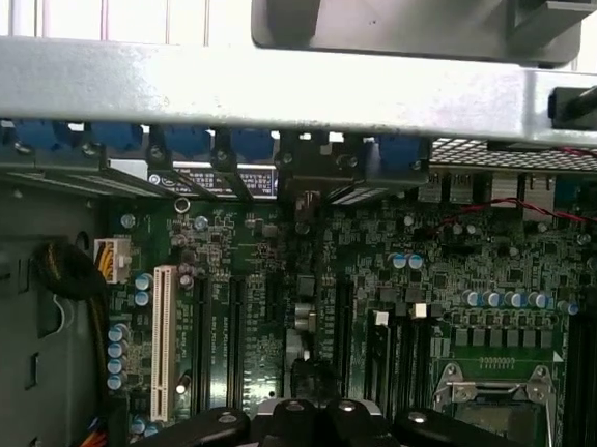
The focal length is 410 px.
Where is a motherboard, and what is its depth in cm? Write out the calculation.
Location: (397, 303)
Edges: (111, 314), (572, 329)
Size in the image = √((572 - 111)² + (329 - 314)²) = 461 px
Actual size ≈ 27.4 cm
Distance = focal length · actual size / size in the image = 410 · 27.4 / 461 = 24.4 cm
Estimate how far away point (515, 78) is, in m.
0.089
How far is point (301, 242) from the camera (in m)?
0.238
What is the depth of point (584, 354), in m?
0.244
